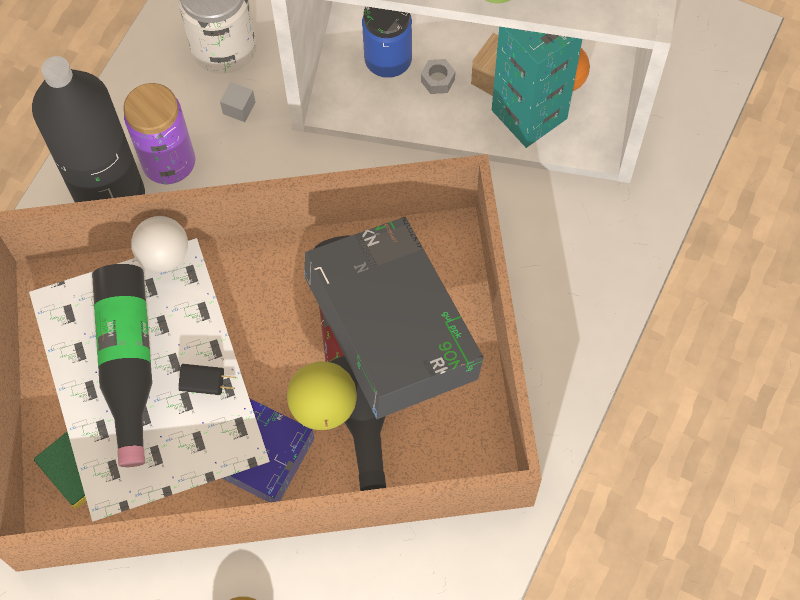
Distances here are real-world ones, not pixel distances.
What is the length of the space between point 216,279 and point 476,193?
338 millimetres

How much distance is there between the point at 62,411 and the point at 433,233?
19.67 inches

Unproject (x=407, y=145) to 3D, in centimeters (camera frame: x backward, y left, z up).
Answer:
(-190.8, -1.0, 19.7)

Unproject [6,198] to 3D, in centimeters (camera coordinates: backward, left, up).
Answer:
(-259.9, 68.4, 17.6)

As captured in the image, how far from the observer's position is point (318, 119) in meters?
1.912

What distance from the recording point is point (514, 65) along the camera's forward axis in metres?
1.762

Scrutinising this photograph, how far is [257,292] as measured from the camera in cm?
183.8

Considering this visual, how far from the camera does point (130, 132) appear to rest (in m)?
1.789

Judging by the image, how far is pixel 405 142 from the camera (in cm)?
190.2

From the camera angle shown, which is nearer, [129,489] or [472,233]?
[129,489]

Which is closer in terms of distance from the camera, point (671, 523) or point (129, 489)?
point (129, 489)

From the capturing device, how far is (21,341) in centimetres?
181.7

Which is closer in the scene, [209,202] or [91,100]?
[91,100]

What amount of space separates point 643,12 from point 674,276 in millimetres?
988

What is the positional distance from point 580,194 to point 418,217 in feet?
0.679

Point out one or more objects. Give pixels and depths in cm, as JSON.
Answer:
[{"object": "charger", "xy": [202, 379], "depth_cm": 172.4}, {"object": "nut", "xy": [439, 68], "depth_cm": 192.6}]

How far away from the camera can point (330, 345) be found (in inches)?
68.69

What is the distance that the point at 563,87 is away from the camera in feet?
5.946
